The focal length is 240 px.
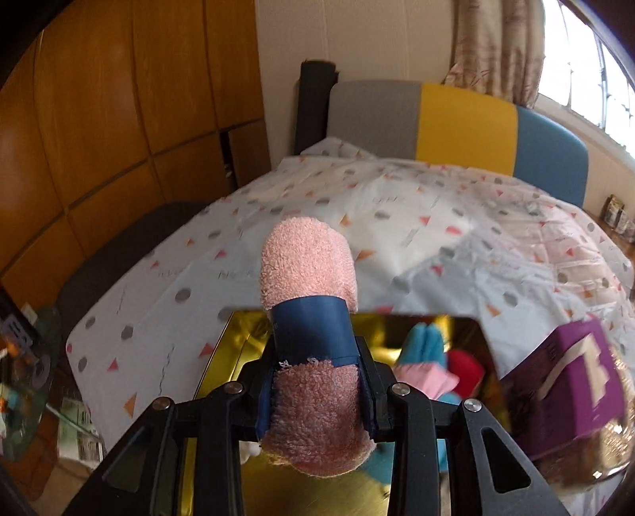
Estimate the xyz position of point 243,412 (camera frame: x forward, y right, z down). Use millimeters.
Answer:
(67, -23, 44)

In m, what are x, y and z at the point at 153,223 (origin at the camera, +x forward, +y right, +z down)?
(0.617, -0.498, -0.166)

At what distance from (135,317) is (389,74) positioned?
128.7 centimetres

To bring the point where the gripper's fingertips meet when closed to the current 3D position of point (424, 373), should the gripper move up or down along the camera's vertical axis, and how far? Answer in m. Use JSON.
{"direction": "down", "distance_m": 0.050}

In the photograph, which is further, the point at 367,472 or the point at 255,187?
the point at 255,187

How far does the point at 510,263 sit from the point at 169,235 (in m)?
0.792

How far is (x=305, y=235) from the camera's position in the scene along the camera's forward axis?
4.60 inches

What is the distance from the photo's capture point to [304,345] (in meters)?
0.091

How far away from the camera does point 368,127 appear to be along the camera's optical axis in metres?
0.805

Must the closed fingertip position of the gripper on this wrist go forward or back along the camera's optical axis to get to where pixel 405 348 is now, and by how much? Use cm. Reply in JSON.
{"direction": "forward", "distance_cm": 8.8}

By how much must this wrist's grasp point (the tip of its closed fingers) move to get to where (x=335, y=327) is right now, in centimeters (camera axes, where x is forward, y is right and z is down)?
(-3.4, 0.8, -1.5)

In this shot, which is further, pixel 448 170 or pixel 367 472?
pixel 448 170

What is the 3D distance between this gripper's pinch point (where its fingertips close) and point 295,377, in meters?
0.047

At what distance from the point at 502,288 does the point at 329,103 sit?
3.123 feet

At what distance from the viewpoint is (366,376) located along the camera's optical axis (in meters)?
0.085

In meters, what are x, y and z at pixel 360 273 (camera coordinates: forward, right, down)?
(0.357, 0.066, -0.006)

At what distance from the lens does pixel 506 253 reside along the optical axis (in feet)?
1.349

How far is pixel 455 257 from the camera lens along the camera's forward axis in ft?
1.268

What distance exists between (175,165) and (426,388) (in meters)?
1.094

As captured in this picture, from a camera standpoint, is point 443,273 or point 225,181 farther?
point 225,181

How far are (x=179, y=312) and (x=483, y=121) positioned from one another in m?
1.055

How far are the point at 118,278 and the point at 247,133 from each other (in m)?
1.048

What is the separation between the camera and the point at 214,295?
0.358m

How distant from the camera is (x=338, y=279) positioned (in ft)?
0.365

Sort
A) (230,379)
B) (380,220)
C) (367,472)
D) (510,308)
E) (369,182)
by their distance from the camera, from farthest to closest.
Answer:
(369,182) → (380,220) → (510,308) → (230,379) → (367,472)

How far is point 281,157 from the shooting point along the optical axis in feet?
4.453

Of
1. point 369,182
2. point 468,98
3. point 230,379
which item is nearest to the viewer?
point 230,379
